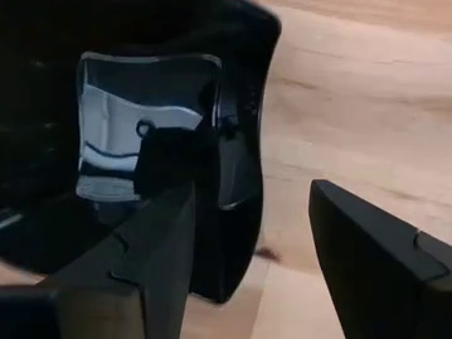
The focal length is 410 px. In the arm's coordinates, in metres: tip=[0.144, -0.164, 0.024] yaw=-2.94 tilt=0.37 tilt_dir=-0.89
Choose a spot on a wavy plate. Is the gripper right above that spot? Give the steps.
Wavy plate: pixel (111, 125)
Going straight down, the gripper lands at: (267, 174)
Error right in the image ≈ -0.057 m
Error up in the image ≈ 0.018 m
Image right, in the arm's axes = (cos(yaw), sin(yaw)) = (cos(-2.94), sin(-2.94)) = (-0.980, -0.200)
Image up, in the arm's axes = (-sin(yaw), cos(yaw)) = (0.200, -0.980)
Move = error right × image right + error up × image up = -0.057 × (-0.980, -0.200) + 0.018 × (0.200, -0.980) = (0.059, -0.006) m
Target = tip + move = (0.144, -0.164) + (0.059, -0.006) = (0.203, -0.170) m
Distance to move = √(0.059² + (-0.006)²) = 0.059 m
Lined up (within 0.02 m)? 0.059 ≥ 0.02, so no
